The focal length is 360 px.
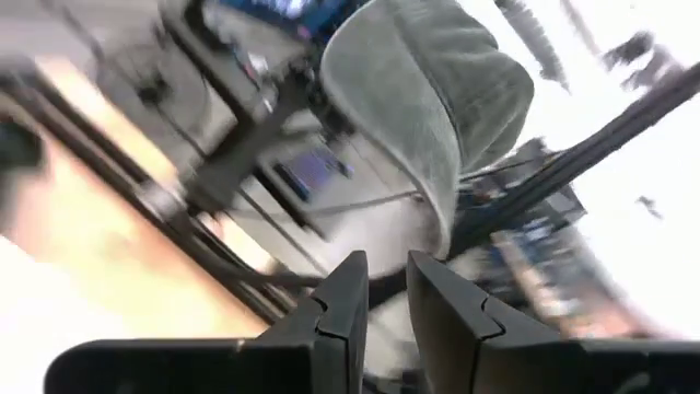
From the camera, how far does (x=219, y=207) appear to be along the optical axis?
0.659 metres

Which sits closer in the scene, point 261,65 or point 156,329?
point 156,329

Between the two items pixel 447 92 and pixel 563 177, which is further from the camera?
pixel 563 177

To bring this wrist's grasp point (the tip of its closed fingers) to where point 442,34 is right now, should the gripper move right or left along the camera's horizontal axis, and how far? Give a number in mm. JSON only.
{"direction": "right", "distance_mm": 54}

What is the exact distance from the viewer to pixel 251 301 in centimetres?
70.7

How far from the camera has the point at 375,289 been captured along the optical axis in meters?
0.668

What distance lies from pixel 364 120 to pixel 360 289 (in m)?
0.159

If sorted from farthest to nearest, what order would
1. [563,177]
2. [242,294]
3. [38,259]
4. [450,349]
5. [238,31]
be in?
[238,31]
[242,294]
[563,177]
[38,259]
[450,349]

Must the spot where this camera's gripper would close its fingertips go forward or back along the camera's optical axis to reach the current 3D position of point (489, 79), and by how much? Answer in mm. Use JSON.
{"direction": "forward", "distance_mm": 135}

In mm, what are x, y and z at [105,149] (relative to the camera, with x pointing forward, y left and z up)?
(661, 465, 96)

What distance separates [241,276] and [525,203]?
0.537 metres

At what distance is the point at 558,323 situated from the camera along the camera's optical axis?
147.37 inches

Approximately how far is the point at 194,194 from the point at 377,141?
536mm

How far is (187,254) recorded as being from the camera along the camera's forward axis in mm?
675

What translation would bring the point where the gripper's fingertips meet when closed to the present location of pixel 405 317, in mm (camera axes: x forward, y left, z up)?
(3233, -485, -1089)

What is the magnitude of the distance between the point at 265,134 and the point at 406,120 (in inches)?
18.05

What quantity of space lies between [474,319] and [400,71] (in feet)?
0.680

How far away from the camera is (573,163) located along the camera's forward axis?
1.802 feet

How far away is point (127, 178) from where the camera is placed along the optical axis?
2.151 ft

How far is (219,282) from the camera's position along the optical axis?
0.691m

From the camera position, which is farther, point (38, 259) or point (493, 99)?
point (38, 259)

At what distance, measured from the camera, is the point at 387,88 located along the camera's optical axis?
0.767 feet

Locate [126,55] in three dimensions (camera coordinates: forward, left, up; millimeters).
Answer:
(1761, 1137, 729)

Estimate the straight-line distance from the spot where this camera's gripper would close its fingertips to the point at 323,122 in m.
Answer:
0.323

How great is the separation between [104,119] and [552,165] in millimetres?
844

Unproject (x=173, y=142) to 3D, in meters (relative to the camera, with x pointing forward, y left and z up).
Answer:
(1.975, 1.005, 0.323)

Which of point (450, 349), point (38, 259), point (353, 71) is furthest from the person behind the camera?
point (38, 259)
